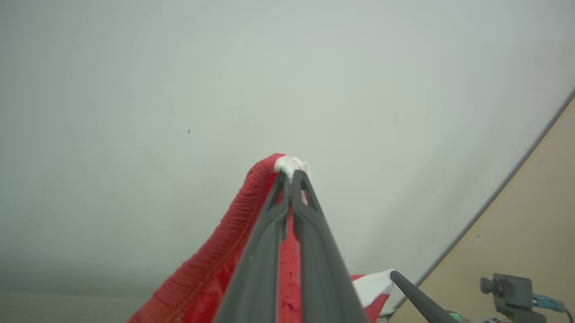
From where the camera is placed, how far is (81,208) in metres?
0.331

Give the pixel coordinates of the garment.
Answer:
(224, 251)

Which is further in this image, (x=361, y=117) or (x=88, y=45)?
(x=361, y=117)

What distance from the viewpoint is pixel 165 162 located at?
364mm

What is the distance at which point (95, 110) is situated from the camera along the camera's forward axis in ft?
0.965

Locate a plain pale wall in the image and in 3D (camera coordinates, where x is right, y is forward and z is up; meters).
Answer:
(180, 90), at (-0.170, 0.336, 0.129)

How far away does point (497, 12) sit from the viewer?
530mm

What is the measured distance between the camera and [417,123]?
0.615 m

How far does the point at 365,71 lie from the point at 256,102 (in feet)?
0.860

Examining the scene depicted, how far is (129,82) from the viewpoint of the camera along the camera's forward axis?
0.301 metres

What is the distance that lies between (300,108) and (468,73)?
1.834 ft

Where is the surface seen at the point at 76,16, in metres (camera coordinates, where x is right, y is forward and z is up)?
(-0.266, 0.248, 0.194)

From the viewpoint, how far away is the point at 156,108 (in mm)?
330

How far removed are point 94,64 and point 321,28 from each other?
1.209ft

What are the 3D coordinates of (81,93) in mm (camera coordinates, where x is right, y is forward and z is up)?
(-281, 279, 108)

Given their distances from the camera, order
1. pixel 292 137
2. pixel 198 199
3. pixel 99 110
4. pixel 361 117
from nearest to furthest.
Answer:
pixel 99 110
pixel 198 199
pixel 292 137
pixel 361 117

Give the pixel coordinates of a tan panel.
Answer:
[529,215]

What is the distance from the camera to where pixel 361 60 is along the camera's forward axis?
1.524 feet

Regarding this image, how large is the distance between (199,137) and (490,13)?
2.649 feet

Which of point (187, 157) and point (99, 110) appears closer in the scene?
point (99, 110)
